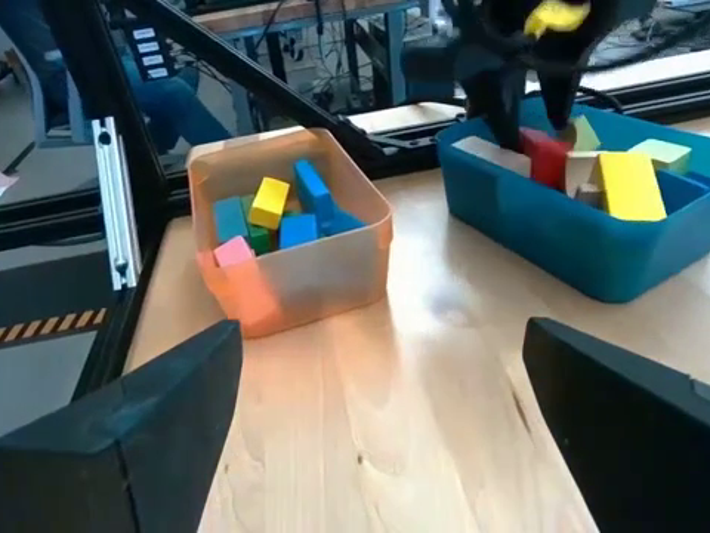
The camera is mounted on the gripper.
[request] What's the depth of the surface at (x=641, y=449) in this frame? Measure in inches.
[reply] 3 in
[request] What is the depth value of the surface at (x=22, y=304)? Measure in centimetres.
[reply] 172 cm
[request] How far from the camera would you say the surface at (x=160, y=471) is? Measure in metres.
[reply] 0.07 m
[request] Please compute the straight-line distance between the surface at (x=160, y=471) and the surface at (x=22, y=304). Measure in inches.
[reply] 81 in
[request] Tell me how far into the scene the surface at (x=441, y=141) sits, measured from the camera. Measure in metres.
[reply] 0.39 m
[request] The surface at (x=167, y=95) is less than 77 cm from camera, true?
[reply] No
